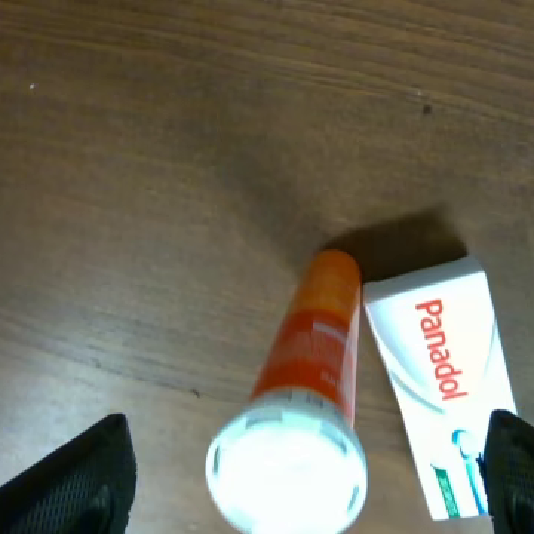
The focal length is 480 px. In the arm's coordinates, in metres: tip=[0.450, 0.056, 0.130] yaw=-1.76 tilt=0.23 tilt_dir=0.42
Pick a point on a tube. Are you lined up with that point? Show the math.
Tube: pixel (310, 370)
Spot straight below the gripper: (308, 437)
Offset right in the picture ~ -0.002 m
Offset up in the picture ~ 0.005 m
Picture right, in the arm's axes = (cos(yaw), sin(yaw)) = (cos(-1.76), sin(-1.76)) = (-0.188, -0.982)
Picture up, in the arm's axes = (-sin(yaw), cos(yaw)) = (0.982, -0.188)
Move = offset right * picture right + offset up * picture up = -0.002 * (-0.188, -0.982) + 0.005 * (0.982, -0.188) = (0.005, 0.001) m
Target = tip + move = (0.450, 0.056) + (0.005, 0.001) = (0.455, 0.057) m
Distance to move = sqrt(0.005**2 + 0.001**2) = 0.005 m
Lined up (within 0.02 m)? 0.005 < 0.02, so yes
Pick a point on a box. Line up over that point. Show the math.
Box: pixel (444, 377)
Spot straight below the gripper: (308, 437)
Offset right in the picture ~ 0.045 m
Offset up in the picture ~ -0.042 m (measured parallel to the ground, though from here the point appears above the landing spot)
Picture right, in the arm's axes = (cos(yaw), sin(yaw)) = (cos(-1.76), sin(-1.76)) = (-0.188, -0.982)
Picture up, in the arm's axes = (-sin(yaw), cos(yaw)) = (0.982, -0.188)
Move = offset right * picture right + offset up * picture up = 0.045 * (-0.188, -0.982) + (-0.042) * (0.982, -0.188) = (-0.050, -0.036) m
Target = tip + move = (0.450, 0.056) + (-0.050, -0.036) = (0.400, 0.020) m
Distance to move = sqrt((-0.050)**2 + (-0.036)**2) = 0.062 m
Lined up before moving (within 0.02 m)? 0.062 >= 0.02, so no
